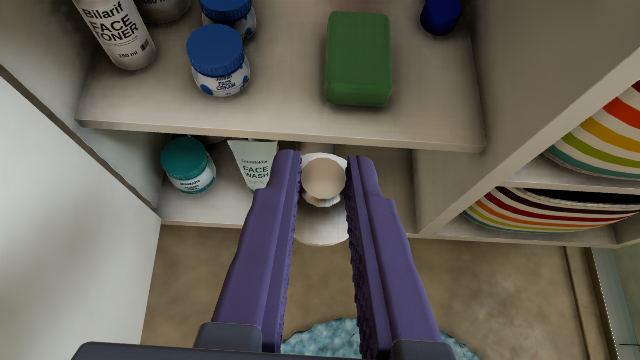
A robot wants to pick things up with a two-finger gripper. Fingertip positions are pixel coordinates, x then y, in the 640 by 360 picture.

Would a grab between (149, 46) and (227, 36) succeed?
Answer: No

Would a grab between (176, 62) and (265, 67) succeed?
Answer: Yes

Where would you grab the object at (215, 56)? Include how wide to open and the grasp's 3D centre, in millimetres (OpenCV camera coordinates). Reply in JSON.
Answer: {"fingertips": [[180, 76], [258, 60]], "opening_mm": 77, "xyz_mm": [-98, -111, 371]}

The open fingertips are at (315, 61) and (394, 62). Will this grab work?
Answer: Yes

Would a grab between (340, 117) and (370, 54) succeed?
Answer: No

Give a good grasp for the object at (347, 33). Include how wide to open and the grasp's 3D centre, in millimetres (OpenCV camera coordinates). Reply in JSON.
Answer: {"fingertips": [[314, 64], [396, 68]], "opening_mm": 85, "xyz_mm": [37, -118, 390]}

